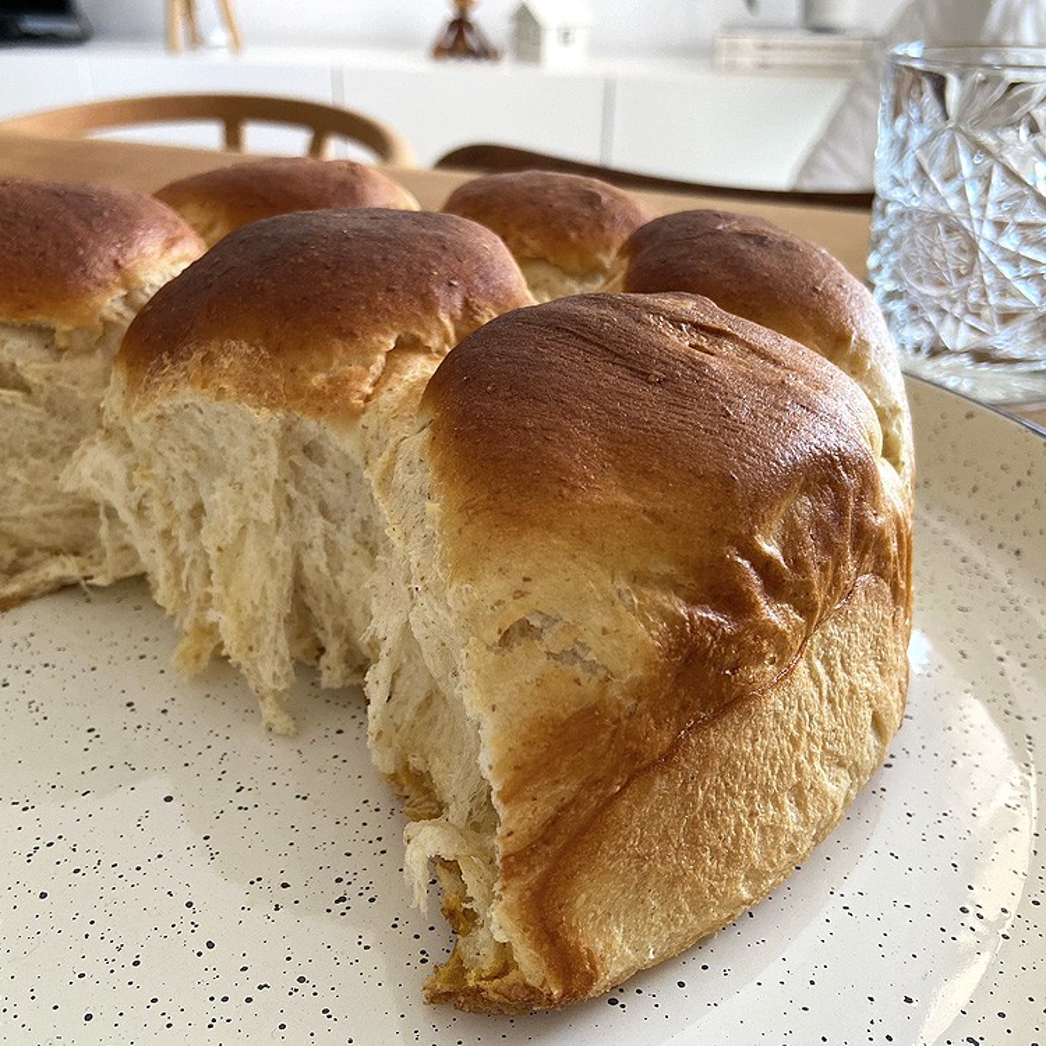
Estimate depth: the bread roll at <629, 635>. A rough figure will do. 201 millimetres.
Estimate depth: the bread bun top at <660, 448>. A rough figure will do. 209 millimetres.
Estimate depth: the point at <334, 580>. A rough figure will do. 256 millimetres.
Estimate depth: the point at <992, 615>. A rough figure will do. 267 millimetres.
Estimate depth: the point at <243, 626>. A rough figure will do. 254 millimetres.
Estimate depth: the point at <877, 370>. A rough figure will do. 248 millimetres.
